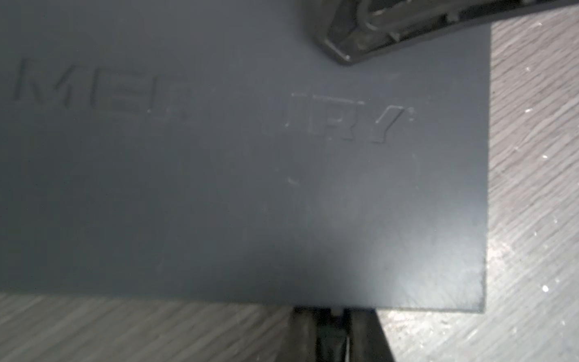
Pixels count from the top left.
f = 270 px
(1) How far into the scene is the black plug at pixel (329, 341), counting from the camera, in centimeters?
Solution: Approximately 8.5 centimeters.
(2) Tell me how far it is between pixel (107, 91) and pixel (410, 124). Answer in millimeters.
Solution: Around 91 millimeters, point to point.
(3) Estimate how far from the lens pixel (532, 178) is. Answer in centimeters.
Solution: That's 10.2 centimeters.
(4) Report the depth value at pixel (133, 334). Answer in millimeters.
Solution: Roughly 106 millimeters from the viewpoint.
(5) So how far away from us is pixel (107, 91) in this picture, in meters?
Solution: Pixel (107, 91) sits about 0.085 meters away.
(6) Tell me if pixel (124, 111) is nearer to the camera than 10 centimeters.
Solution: yes
